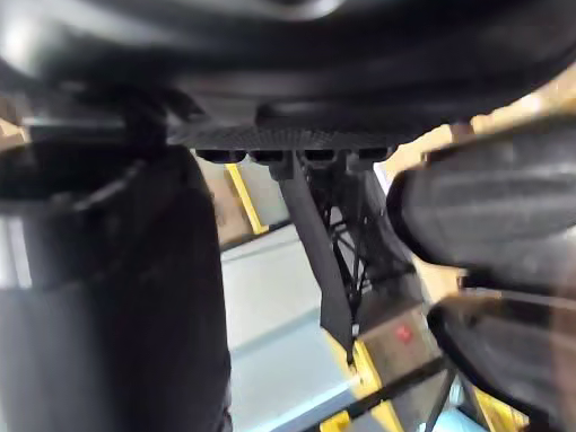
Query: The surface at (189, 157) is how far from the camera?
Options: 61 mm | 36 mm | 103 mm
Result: 61 mm
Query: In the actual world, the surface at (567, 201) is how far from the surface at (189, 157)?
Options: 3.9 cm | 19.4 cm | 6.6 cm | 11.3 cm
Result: 19.4 cm
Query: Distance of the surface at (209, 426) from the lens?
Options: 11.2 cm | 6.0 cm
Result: 6.0 cm
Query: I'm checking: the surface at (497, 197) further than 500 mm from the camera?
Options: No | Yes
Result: No
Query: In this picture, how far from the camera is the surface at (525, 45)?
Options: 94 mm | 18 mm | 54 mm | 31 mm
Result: 54 mm
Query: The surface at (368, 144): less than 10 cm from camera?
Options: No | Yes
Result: Yes
